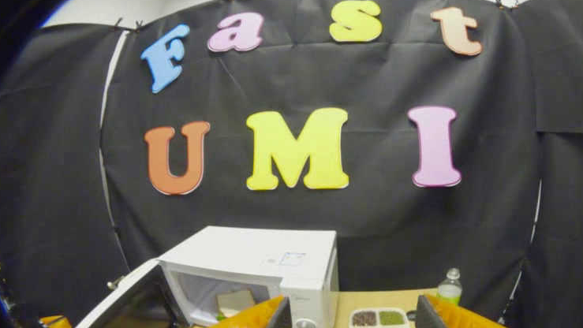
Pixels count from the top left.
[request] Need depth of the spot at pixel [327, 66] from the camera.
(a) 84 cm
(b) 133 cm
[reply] a
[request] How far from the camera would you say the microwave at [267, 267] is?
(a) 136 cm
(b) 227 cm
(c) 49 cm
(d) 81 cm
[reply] c
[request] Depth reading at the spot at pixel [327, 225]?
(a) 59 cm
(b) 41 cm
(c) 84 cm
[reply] c
